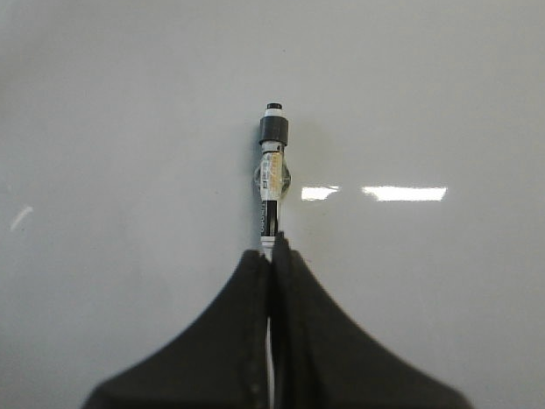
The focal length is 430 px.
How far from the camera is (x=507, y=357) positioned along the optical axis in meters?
0.361

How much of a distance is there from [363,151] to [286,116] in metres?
0.073

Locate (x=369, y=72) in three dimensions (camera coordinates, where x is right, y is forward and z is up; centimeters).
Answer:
(8.6, 37.6, 11.7)

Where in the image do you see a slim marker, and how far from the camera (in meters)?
(272,181), 0.342 meters

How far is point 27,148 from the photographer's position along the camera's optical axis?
0.378m

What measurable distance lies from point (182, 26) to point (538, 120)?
0.323 meters

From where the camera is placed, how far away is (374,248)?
0.368m

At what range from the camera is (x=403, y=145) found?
1.220 feet

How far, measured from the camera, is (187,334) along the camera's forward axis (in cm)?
7.8

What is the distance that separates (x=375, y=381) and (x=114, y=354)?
0.352 m

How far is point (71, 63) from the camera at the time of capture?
1.248ft

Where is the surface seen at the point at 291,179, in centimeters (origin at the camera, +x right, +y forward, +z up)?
(1.6, 37.1, 2.1)

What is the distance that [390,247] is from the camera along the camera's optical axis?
1.206 ft

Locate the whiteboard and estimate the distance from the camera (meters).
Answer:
(123, 123), 0.377 meters

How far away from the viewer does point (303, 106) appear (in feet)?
1.228

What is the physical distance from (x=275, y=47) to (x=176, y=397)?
0.362 m

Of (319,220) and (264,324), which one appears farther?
(319,220)
